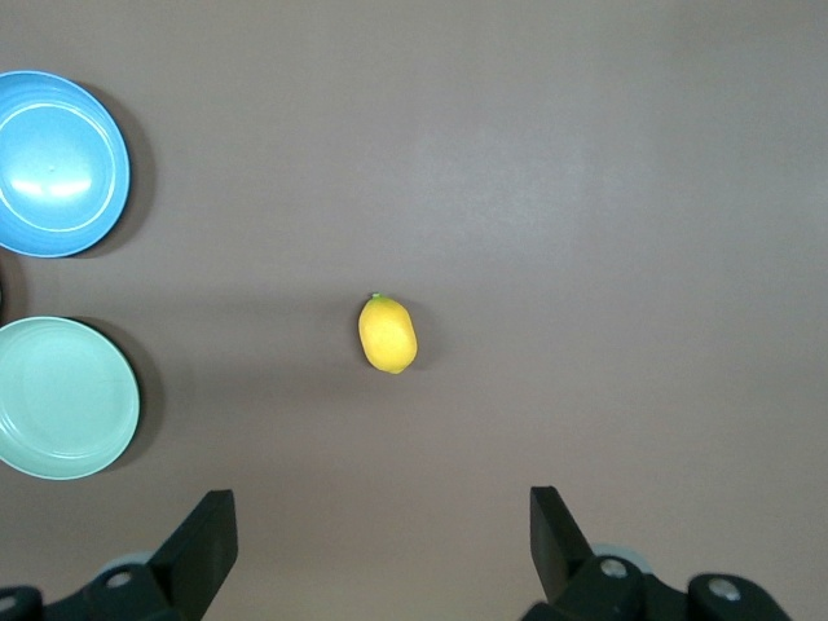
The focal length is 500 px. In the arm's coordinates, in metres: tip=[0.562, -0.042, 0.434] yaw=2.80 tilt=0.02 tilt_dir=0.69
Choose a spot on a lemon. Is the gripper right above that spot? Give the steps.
Lemon: pixel (386, 329)
Spot straight below the gripper: (407, 320)
Gap right in the picture ≈ -0.023 m
Gap up in the picture ≈ -0.008 m
Picture right, in the arm's axes = (cos(yaw), sin(yaw)) = (cos(2.80), sin(2.80)) = (-0.942, 0.335)
Picture up, in the arm's axes = (-sin(yaw), cos(yaw)) = (-0.335, -0.942)
Move = gap right · picture right + gap up · picture up = -0.023 · (-0.942, 0.335) + (-0.008) · (-0.335, -0.942) = (0.024, 0.000) m
New position = tip + move = (0.562, -0.042) + (0.024, 0.000) = (0.586, -0.042) m
Distance to move = √(0.024² + 0.000²) = 0.024 m
Lined up (within 0.02 m)? 0.024 ≥ 0.02, so no
